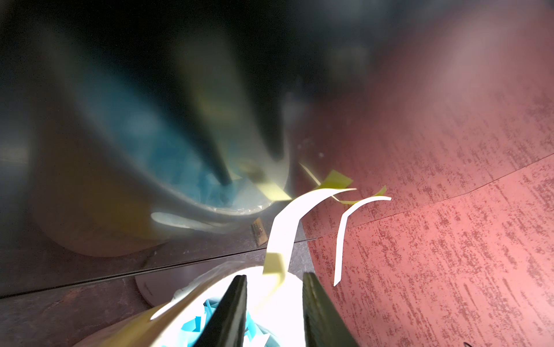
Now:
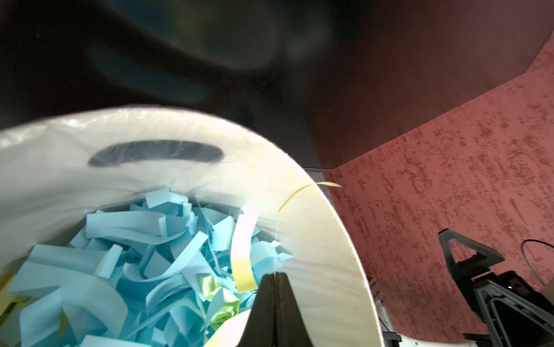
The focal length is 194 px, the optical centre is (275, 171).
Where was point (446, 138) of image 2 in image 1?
[413, 219]
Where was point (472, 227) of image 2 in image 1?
[435, 305]
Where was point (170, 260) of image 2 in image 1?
out of view
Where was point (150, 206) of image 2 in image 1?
hidden
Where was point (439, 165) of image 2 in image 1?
[407, 242]
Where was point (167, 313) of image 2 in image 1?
out of view
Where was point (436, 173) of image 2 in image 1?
[405, 250]
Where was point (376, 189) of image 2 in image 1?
[353, 255]
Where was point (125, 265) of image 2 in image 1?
out of view
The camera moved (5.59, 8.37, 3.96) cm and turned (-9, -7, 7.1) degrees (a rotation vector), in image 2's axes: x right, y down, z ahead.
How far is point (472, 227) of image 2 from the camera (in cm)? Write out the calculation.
Match in image 1: (435, 305)
Lens distortion: small, but non-square pixels can throw off triangulation
Estimated depth ≈ 55.3 cm
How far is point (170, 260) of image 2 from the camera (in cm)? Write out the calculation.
Match in image 1: out of view, so can't triangulate
Estimated depth ≈ 16.1 cm
